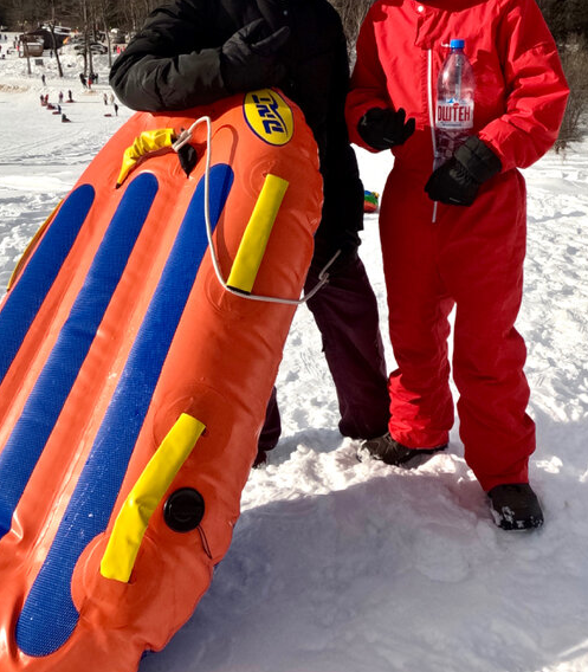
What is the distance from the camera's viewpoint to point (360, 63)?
98.4 inches

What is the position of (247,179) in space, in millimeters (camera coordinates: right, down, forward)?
(-133, -469, 1993)

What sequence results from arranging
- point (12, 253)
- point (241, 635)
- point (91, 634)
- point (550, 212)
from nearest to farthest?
1. point (91, 634)
2. point (241, 635)
3. point (12, 253)
4. point (550, 212)

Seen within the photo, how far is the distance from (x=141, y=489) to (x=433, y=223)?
1.30 meters

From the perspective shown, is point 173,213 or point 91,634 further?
point 173,213

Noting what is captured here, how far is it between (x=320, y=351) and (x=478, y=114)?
1916 mm

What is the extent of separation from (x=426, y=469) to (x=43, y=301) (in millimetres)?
1545

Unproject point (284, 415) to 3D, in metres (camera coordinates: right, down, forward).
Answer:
(-0.03, 0.34, 3.28)

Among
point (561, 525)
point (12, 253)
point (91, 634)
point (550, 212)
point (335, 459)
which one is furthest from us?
point (550, 212)

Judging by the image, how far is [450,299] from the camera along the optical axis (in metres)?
2.52

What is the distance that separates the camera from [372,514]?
8.28 ft

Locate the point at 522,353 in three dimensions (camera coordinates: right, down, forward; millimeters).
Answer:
(807, 49, 2405)

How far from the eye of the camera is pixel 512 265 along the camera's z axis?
2315mm

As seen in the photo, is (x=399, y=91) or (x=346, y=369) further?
(x=346, y=369)

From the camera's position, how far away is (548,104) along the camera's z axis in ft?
6.99

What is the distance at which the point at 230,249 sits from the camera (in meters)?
1.95

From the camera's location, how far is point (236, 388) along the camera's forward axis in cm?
187

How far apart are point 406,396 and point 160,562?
1284 mm

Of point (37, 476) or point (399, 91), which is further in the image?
point (399, 91)

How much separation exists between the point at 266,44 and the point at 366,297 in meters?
1.06

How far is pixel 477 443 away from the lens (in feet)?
8.15

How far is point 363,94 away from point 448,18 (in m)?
0.40

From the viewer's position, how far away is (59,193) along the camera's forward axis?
8.65 metres
